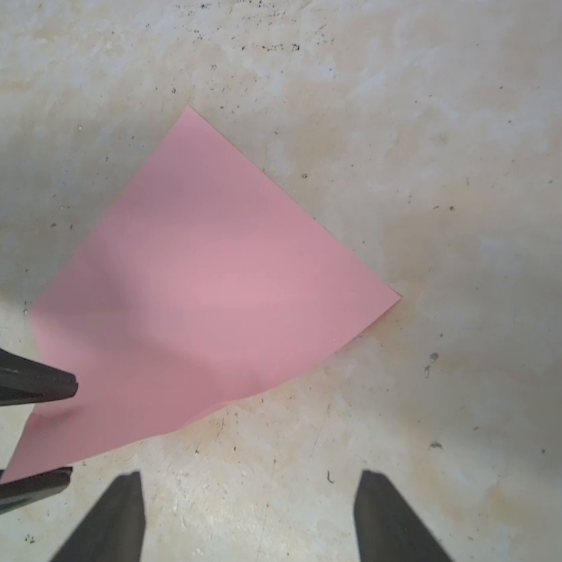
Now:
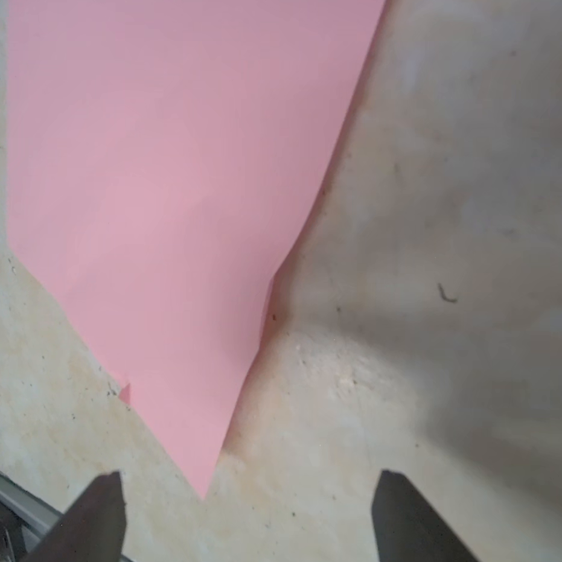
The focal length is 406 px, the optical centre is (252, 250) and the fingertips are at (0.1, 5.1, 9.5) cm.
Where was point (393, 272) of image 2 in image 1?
[309, 455]
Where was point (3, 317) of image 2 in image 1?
out of view
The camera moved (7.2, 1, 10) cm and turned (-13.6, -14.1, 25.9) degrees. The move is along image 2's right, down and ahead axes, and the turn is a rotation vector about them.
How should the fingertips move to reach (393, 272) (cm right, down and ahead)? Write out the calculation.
In image 1: (309, 455)
Lens distortion: small, but non-square pixels can throw off triangulation
Depth by eye: about 10.2 cm
Right of the camera = (x - centre x) * depth / focal length = (393 - 252) * 10.2 / 406 = 3.5 cm
Down from the camera = (y - centre y) * depth / focal length = (272 - 250) * 10.2 / 406 = 0.6 cm
From the fingertips = (right, down, depth) - fingertips = (3.5, 0.6, 10.2) - (0.1, 5.1, 9.5) = (3.4, -4.5, 0.7) cm
Is that point where the fingertips would close? no
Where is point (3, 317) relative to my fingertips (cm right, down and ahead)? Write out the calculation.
In image 1: out of view, so can't triangulate
Depth by eye: about 27.7 cm
Right of the camera: about -16.9 cm
Down from the camera: about 4.2 cm
From the fingertips = (right, down, depth) - fingertips = (-16.9, 4.2, 27.7) - (0.1, 5.1, 9.5) = (-17.0, -0.9, 18.2) cm
Is that point where the fingertips would close? no
